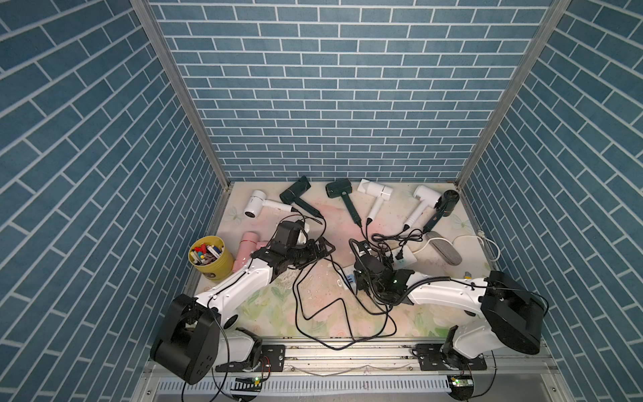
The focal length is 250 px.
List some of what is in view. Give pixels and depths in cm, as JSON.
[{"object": "dark green dryer right corner", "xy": [444, 205], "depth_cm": 106.8}, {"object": "dark green dryer angled nozzle", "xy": [292, 195], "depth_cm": 111.4}]
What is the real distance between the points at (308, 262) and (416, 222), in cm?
54.8
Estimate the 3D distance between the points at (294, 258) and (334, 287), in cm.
25.8
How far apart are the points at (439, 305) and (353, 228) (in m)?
0.549
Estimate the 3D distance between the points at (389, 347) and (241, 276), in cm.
54.6
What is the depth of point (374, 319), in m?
0.831
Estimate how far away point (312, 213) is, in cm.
109.3
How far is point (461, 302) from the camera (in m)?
0.492
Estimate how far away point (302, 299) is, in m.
0.869
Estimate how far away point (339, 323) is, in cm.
82.2
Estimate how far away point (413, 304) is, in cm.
61.3
